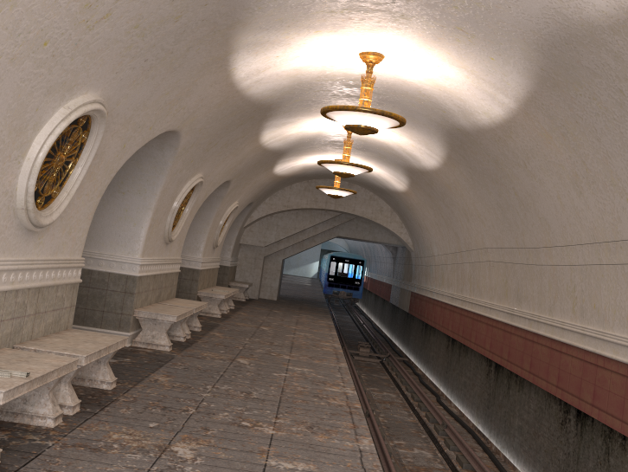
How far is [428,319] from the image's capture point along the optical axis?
20057 mm

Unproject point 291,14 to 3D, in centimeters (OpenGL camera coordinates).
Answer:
(-21, 213, -729)

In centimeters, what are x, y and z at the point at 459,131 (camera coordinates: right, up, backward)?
(207, 149, -1085)

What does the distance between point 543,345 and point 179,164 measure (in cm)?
551

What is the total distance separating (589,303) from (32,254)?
6001 millimetres

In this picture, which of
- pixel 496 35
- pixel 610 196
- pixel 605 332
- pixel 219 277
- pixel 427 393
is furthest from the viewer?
pixel 219 277

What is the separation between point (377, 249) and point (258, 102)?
25.4 meters

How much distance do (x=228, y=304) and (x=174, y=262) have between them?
652cm

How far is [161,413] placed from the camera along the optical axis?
22.7ft

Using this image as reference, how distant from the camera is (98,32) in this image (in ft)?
17.9

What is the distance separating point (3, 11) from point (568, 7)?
4.02m

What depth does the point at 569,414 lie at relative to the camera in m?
9.33

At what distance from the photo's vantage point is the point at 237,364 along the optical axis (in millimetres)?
10479

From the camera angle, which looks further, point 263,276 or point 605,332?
point 263,276

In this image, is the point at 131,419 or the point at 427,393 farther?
the point at 427,393

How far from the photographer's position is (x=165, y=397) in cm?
763

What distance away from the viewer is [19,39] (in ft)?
15.3

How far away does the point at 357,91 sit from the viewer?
1090cm

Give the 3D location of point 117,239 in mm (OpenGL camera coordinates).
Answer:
(-2735, -46, -10671)

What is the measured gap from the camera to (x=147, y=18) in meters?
5.86

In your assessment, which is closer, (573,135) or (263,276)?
(573,135)

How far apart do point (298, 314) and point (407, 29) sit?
541 inches

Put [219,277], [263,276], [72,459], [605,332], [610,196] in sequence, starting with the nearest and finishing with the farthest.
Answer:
[72,459] < [610,196] < [605,332] < [219,277] < [263,276]
